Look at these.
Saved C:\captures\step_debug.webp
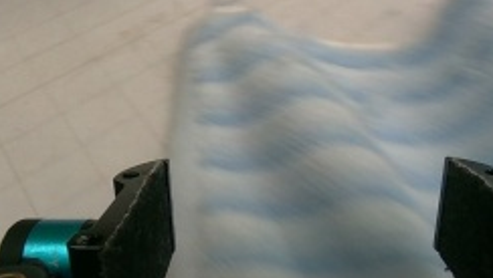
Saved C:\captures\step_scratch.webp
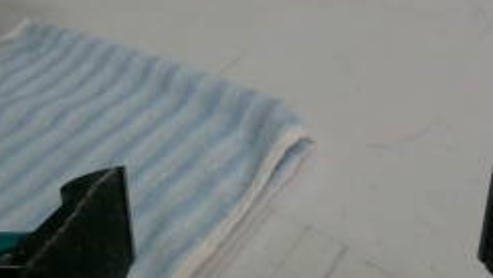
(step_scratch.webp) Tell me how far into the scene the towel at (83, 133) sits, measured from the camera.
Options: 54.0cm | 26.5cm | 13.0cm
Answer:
26.5cm
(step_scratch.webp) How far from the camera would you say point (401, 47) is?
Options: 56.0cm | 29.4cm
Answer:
29.4cm
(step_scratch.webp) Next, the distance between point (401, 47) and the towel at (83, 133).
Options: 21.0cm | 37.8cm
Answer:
21.0cm
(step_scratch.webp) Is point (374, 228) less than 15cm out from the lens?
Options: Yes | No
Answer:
No
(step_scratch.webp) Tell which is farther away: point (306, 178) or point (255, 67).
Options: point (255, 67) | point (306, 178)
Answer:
point (255, 67)
